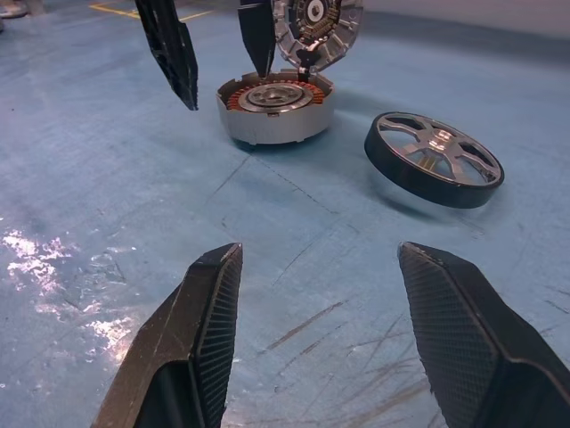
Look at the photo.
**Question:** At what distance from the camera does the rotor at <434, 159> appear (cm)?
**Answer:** Close to 20.8 centimeters.

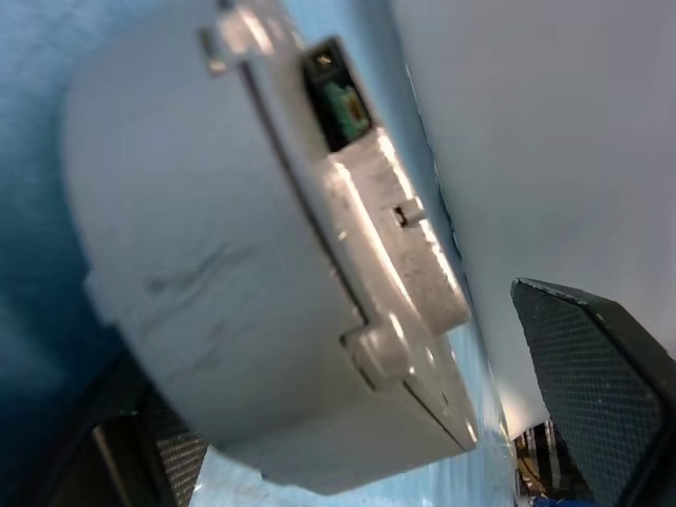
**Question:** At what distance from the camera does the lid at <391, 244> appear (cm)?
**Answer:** Close to 6.3 centimeters.

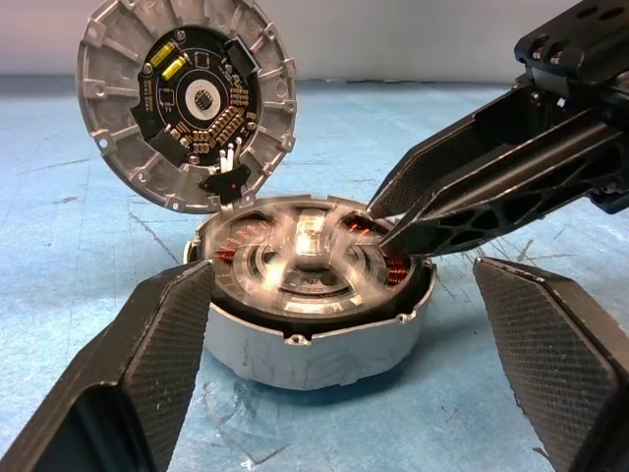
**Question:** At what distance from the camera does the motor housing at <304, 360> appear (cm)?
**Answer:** Close to 11.9 centimeters.

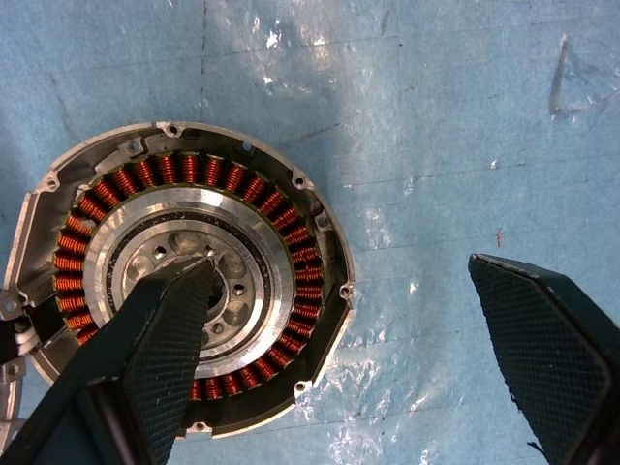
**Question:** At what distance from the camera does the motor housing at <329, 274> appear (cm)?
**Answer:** Close to 11.9 centimeters.

